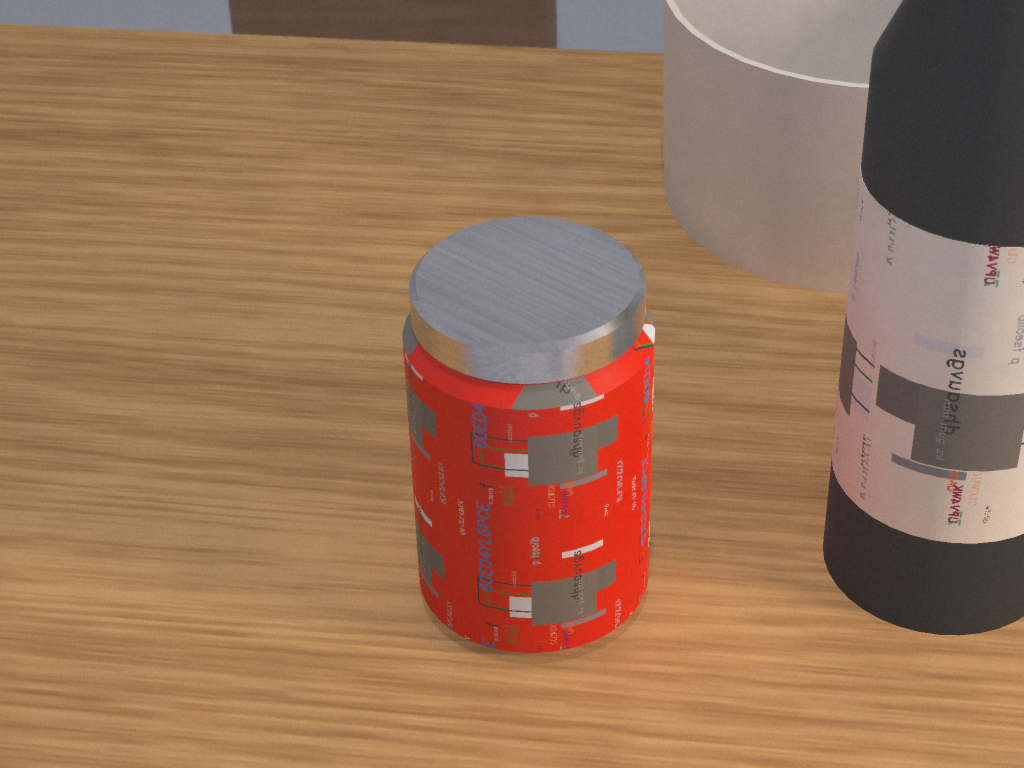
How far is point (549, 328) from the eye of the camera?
556mm

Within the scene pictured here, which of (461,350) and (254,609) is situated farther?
(254,609)

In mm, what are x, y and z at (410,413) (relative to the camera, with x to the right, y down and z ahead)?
(-31, 9, 594)

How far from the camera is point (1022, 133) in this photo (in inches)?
20.32

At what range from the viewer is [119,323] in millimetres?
777

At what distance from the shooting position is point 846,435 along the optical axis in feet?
2.016

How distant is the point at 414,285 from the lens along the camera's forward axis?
22.65 inches

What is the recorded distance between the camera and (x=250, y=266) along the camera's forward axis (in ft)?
2.650

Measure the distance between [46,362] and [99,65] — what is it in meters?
0.243

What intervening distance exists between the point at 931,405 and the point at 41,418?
337 millimetres

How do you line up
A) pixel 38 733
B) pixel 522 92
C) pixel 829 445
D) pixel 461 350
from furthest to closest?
pixel 522 92 → pixel 829 445 → pixel 38 733 → pixel 461 350

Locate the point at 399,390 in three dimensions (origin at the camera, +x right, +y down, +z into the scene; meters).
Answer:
(-0.043, 0.002, 0.739)

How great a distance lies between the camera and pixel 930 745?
23.32 inches

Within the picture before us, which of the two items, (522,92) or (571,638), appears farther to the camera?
(522,92)

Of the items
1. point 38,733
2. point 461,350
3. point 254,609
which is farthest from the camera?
point 254,609

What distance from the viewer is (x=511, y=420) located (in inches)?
22.11

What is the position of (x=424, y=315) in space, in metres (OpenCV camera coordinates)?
(-0.025, -0.020, 0.565)

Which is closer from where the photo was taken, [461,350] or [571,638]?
[461,350]

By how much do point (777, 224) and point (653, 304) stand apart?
0.058 m

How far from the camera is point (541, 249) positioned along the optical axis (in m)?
0.588

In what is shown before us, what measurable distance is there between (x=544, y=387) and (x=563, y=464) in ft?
0.088

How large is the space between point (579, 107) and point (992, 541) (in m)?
0.369

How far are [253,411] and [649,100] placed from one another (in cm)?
28.1
